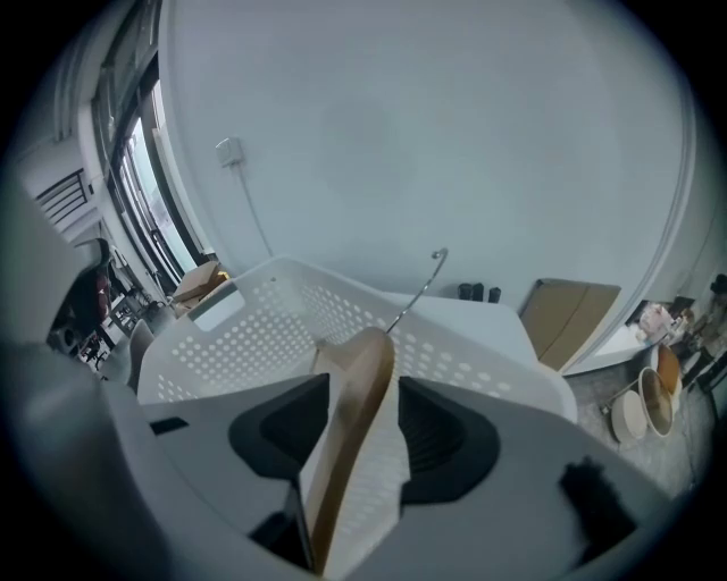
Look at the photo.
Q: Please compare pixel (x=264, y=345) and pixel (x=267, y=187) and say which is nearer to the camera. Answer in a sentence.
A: Pixel (x=264, y=345) and pixel (x=267, y=187) differ in depth, and the closer of them is pixel (x=264, y=345).
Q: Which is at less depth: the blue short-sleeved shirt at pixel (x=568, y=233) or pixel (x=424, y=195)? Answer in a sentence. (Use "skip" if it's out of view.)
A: skip
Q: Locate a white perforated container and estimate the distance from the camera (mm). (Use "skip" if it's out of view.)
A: (x=262, y=330), 259mm
